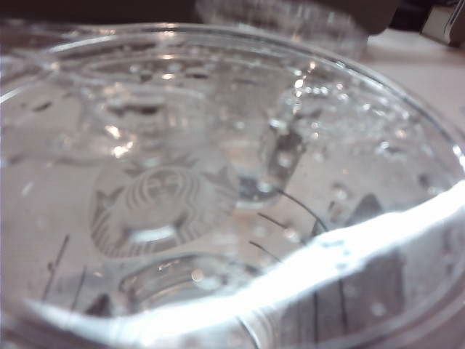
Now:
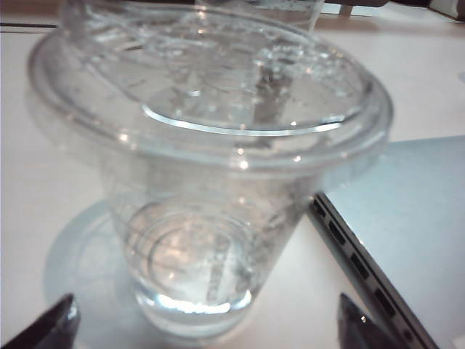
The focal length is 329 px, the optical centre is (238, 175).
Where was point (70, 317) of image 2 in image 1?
on the gripper
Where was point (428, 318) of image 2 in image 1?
out of view
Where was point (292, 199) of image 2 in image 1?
hidden
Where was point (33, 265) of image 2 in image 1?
out of view
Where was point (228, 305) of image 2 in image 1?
out of view
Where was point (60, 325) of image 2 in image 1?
on the gripper
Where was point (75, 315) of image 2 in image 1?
on the gripper
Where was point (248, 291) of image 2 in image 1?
out of view
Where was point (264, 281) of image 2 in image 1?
out of view
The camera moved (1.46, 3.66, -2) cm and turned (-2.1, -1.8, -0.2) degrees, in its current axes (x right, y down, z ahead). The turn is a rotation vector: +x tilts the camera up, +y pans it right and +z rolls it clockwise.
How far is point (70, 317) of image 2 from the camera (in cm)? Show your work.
Same point in image 1: it moves with the camera, so can't triangulate
Depth by eye ≈ 9.3 cm
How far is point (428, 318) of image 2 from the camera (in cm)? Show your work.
Same point in image 1: out of view, so can't triangulate
Depth by eye ≈ 14.1 cm
